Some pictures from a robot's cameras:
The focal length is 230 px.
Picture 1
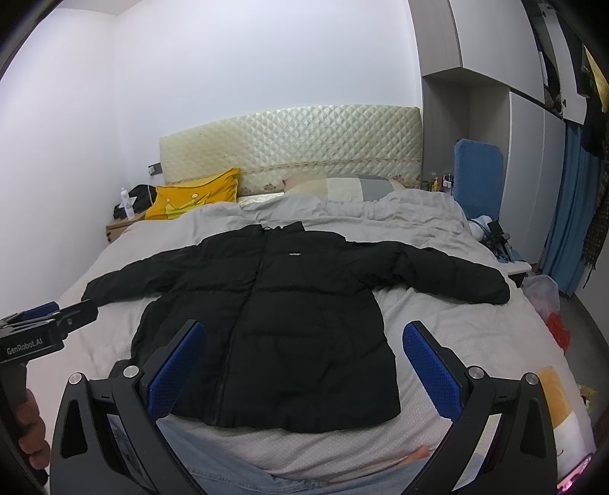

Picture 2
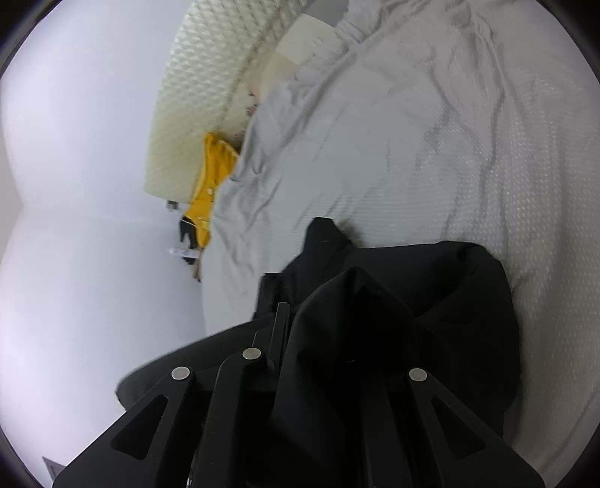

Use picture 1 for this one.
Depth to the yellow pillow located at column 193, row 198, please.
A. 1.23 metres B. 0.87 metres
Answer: A. 1.23 metres
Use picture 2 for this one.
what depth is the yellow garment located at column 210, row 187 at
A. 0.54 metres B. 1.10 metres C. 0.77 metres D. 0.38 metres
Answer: B. 1.10 metres
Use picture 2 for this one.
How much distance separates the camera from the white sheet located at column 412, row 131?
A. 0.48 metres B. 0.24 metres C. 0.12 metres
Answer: B. 0.24 metres
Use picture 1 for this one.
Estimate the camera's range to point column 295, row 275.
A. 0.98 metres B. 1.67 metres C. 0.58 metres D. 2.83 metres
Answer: C. 0.58 metres
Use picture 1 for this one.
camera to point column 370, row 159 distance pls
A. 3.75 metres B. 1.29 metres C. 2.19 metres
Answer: B. 1.29 metres
